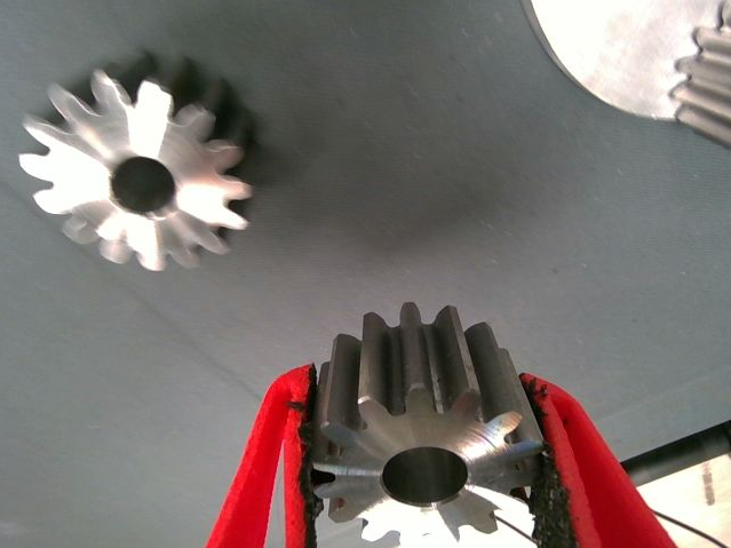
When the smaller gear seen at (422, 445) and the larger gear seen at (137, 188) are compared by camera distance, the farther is the larger gear.
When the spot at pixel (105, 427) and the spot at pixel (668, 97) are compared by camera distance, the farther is the spot at pixel (105, 427).
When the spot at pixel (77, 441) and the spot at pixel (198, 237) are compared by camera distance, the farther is the spot at pixel (77, 441).
